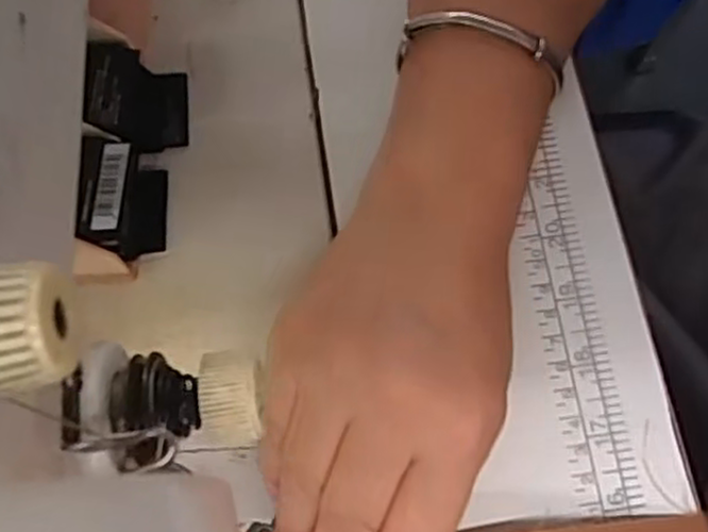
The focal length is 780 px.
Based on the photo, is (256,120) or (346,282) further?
(256,120)

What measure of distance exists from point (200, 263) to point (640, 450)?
0.592 feet

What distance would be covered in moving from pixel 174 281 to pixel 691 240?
32.5 centimetres

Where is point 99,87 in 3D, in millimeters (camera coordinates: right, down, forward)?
(-99, -70, 300)

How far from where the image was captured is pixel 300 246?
313 millimetres

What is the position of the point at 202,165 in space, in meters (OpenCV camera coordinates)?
(-0.064, -0.043, 0.325)

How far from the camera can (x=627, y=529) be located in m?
0.272

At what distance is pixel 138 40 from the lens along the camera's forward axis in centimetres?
33.9

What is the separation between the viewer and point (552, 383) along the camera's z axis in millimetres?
293

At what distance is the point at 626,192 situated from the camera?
0.484 meters

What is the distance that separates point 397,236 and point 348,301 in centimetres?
3.0

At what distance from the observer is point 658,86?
1111mm

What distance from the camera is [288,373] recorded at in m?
0.240

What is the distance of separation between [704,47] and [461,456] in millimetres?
1024

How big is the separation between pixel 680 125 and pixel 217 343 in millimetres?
369

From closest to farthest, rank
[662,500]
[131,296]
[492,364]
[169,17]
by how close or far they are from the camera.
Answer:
1. [492,364]
2. [662,500]
3. [131,296]
4. [169,17]

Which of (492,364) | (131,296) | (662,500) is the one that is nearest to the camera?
(492,364)

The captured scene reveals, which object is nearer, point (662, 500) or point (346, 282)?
point (346, 282)

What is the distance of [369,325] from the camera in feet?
0.759

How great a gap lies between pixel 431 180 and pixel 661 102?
98.9 cm

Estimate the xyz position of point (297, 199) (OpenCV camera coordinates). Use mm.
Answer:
(-23, -28, 318)

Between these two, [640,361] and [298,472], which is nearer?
[298,472]

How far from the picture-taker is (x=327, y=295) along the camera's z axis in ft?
0.797
